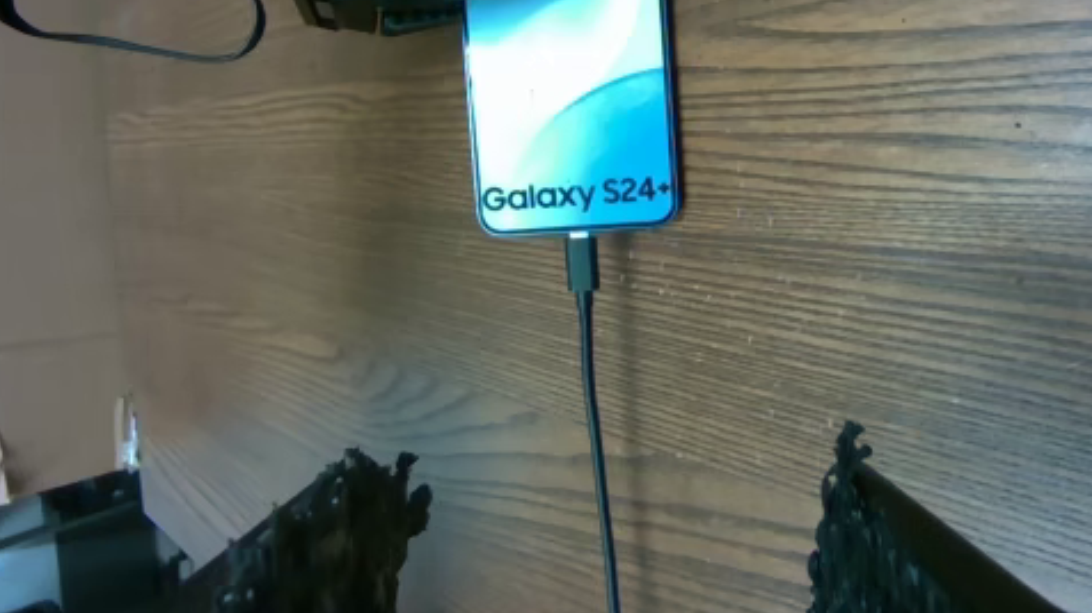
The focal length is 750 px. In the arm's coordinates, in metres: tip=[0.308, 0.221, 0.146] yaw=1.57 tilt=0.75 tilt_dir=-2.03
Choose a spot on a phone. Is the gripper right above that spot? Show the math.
Phone: at (568, 49)
Going straight down, the gripper lands at: (972, 298)
Error right in the image: about -0.143 m
Error up in the image: about 0.079 m
Image right, in the arm's axes = (cos(yaw), sin(yaw)) = (cos(1.57), sin(1.57)) = (0.001, 1.000)
Image up, in the arm's axes = (-sin(yaw), cos(yaw)) = (-1.000, 0.001)
Move = error right * image right + error up * image up = -0.143 * (0.001, 1.000) + 0.079 * (-1.000, 0.001) = (-0.079, -0.143) m
New position = tip + move = (0.308, 0.221) + (-0.079, -0.143) = (0.229, 0.078) m
Distance to move = sqrt((-0.079)^2 + (-0.143)^2) = 0.163 m
Lined up (within 0.02 m)? 0.163 >= 0.02, so no
